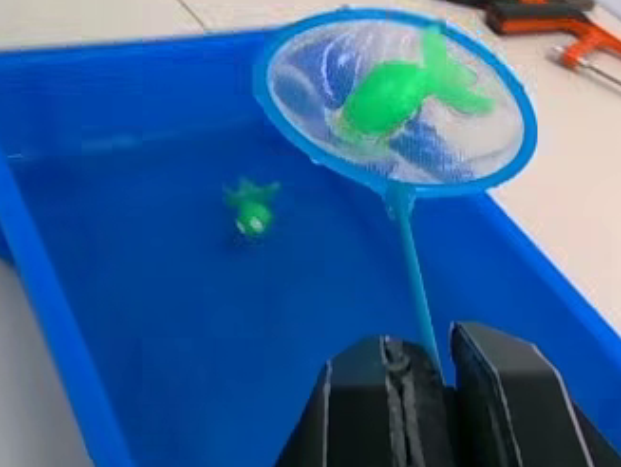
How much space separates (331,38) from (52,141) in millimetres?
204

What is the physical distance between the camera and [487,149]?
191mm

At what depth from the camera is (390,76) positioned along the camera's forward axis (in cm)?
19.8

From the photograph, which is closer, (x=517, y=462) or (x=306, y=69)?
(x=517, y=462)

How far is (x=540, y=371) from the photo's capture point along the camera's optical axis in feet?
0.237

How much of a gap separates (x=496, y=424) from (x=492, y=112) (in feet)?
0.480

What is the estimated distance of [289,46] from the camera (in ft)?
0.668

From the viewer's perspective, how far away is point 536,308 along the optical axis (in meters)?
0.313

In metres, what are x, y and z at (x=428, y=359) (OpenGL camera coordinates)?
(0.013, -0.014, -0.079)

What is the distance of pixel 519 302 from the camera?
12.63 inches

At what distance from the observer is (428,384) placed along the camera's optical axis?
2.94 inches

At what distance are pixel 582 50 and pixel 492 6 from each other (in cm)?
8.6

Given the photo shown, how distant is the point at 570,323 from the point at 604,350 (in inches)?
0.73

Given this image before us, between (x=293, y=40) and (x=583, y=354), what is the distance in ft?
0.585

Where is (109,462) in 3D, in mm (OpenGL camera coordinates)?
(-56, -63, -208)

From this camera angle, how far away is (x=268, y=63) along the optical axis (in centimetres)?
19.7

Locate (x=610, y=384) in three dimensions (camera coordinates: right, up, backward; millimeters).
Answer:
(120, -60, -286)

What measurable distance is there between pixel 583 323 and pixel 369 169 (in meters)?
0.160

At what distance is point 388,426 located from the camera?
66 mm
